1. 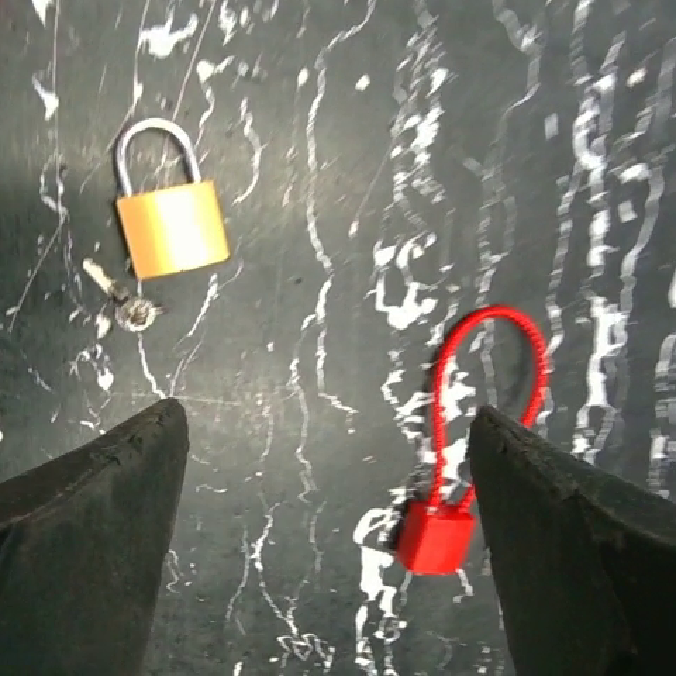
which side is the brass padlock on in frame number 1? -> Left.
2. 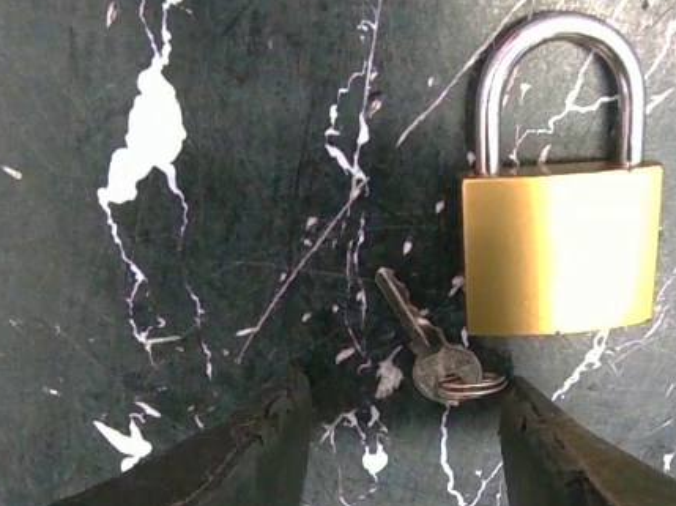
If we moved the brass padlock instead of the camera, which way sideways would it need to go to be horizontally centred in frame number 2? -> Left.
